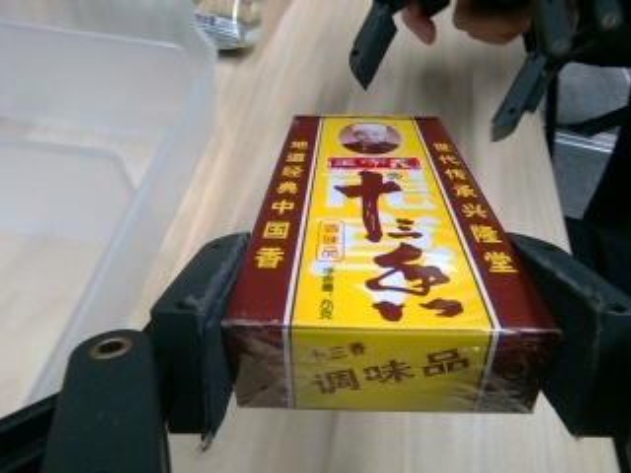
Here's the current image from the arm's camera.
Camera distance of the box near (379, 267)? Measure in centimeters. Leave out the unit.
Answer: 8.5
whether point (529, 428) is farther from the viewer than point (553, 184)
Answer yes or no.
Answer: No.
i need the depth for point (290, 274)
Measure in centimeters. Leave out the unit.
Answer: 8.4
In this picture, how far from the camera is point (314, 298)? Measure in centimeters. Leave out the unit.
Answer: 7.9
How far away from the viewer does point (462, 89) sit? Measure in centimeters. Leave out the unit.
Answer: 31.5
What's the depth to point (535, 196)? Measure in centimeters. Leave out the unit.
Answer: 25.1
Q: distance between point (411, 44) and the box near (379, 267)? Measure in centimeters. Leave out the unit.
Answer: 31.8
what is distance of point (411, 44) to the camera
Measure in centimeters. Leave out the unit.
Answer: 34.9
